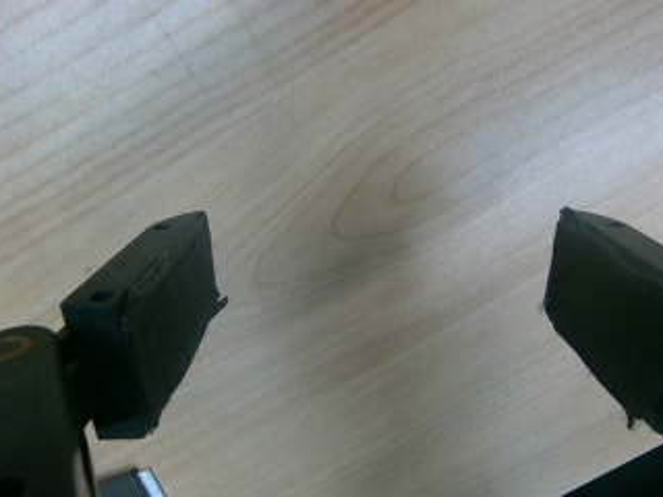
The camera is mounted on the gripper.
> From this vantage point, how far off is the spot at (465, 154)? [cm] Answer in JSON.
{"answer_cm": 13.8}
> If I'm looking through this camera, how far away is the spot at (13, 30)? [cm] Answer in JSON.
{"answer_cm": 13.4}
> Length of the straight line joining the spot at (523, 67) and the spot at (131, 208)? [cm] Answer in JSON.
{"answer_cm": 12.9}
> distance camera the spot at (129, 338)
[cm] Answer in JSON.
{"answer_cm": 7.2}
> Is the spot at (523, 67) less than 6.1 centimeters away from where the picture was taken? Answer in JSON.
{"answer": false}
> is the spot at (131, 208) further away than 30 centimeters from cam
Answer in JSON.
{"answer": false}
